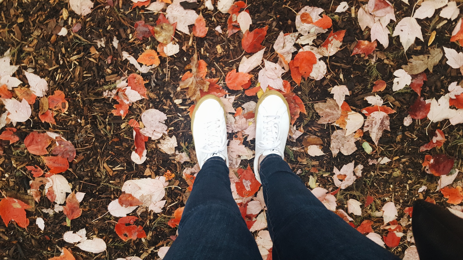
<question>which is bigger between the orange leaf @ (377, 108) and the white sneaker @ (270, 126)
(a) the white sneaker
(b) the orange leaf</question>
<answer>(a) the white sneaker</answer>
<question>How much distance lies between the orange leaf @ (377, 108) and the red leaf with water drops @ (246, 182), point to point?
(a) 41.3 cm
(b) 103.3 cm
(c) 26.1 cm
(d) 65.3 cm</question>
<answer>(a) 41.3 cm</answer>
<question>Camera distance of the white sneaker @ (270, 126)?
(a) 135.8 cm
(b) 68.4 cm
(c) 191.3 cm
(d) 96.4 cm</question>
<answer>(b) 68.4 cm</answer>
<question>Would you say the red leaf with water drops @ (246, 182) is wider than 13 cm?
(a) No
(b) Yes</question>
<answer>(a) No</answer>
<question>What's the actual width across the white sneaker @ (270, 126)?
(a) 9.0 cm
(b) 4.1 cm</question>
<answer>(a) 9.0 cm</answer>
